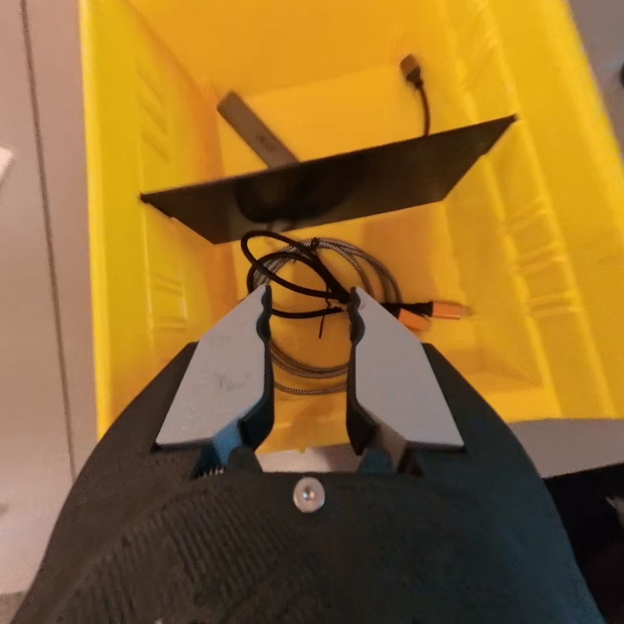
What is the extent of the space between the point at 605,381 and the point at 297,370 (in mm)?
160

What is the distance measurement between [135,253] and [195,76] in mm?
177

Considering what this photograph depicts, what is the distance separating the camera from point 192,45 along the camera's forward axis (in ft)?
0.63

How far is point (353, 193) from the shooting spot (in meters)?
0.17

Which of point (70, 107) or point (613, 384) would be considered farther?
point (70, 107)

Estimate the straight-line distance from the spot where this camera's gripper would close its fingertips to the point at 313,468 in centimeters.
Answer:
13.5

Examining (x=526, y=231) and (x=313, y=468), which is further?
(x=313, y=468)

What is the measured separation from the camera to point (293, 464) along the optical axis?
194 mm

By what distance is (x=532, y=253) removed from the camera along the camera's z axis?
5.04 inches

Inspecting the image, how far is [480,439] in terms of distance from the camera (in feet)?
0.21

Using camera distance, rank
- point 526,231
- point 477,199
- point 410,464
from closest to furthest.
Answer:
point 410,464
point 526,231
point 477,199

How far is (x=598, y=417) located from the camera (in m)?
0.11

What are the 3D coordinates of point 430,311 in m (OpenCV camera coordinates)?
(0.084, 0.000, 0.185)

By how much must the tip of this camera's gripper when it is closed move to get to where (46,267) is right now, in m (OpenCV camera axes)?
(-0.239, -0.025, 0.084)

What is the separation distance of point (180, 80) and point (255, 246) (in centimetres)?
13.4

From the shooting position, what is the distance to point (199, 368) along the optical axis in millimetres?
82

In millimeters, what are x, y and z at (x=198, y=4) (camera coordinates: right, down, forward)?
(-74, -201, 171)

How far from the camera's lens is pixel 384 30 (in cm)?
20.0

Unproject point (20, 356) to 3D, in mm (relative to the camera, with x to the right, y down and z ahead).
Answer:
(-254, 38, 228)

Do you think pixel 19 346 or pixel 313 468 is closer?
pixel 313 468

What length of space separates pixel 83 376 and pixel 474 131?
0.32 meters

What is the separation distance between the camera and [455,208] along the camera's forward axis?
18.5 cm

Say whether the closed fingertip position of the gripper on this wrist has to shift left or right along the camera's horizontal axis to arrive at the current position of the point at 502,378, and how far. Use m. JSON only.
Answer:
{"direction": "right", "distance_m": 0.118}

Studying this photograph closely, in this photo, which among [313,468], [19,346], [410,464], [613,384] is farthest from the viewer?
[19,346]

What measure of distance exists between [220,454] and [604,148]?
16.7 centimetres

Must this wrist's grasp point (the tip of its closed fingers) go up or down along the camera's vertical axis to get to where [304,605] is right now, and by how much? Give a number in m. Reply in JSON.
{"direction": "down", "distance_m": 0.058}

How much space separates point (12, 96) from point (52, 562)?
0.43 m
